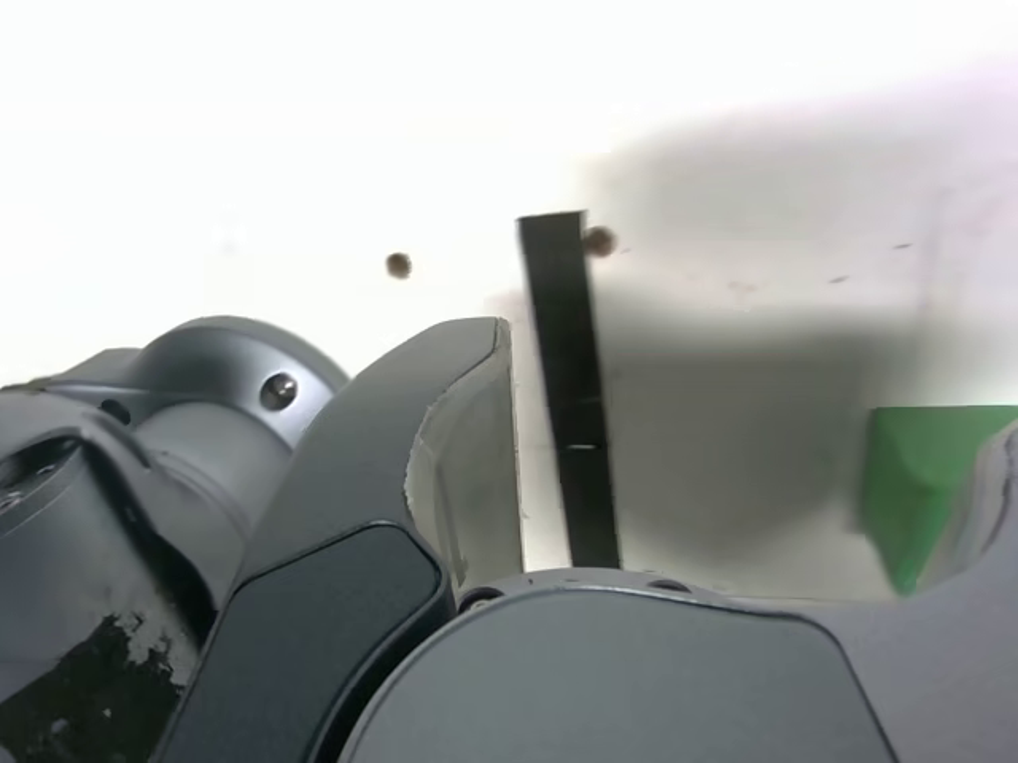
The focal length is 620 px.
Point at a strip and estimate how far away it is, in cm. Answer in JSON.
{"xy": [571, 398], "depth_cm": 21.0}
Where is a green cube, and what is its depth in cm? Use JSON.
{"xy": [928, 476], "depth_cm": 15.8}
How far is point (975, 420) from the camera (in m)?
0.177
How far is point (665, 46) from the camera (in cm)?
15.6
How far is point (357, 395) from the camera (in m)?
0.096
